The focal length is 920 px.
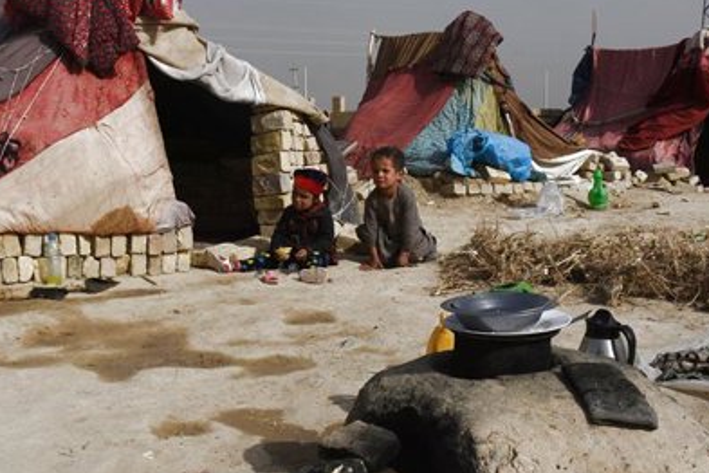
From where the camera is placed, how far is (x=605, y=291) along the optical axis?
20.3ft

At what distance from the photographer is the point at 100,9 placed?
7658 mm

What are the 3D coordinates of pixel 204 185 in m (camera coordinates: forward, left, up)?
(10.84, 1.78, 0.61)

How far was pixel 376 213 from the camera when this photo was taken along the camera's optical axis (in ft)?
25.4

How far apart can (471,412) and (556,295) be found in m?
3.80

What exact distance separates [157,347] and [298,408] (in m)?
1.53

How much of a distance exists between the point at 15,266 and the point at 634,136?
1169 centimetres

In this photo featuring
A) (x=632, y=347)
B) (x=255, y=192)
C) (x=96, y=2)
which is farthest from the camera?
(x=255, y=192)

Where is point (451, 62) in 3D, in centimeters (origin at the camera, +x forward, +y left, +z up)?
(1414, -149, 268)

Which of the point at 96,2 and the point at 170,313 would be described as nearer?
the point at 170,313

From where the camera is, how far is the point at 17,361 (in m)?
4.98

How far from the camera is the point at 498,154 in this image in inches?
508

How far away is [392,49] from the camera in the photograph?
50.9ft

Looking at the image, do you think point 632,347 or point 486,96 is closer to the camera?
point 632,347

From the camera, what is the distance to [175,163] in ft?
35.7

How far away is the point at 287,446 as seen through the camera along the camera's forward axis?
3623 mm

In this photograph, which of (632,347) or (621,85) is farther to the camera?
(621,85)

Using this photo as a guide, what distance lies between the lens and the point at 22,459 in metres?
3.51

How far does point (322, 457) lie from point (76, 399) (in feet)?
5.72

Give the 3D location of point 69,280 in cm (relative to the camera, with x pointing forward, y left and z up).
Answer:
(723, 226, -35)

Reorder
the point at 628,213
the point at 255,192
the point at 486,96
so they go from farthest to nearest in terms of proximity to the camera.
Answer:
the point at 486,96, the point at 628,213, the point at 255,192

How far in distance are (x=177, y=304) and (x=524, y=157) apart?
302 inches

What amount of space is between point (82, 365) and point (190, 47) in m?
4.16
